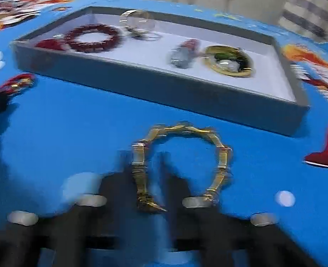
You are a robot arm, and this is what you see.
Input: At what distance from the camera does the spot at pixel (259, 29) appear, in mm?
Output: 404
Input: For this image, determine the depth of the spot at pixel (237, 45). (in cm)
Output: 28.2
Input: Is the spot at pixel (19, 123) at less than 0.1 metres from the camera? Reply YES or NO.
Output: NO.
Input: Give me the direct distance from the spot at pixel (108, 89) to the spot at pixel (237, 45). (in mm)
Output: 203
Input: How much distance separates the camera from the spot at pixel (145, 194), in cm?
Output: 11.9
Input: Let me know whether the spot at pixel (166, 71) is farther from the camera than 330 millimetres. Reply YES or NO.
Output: NO.
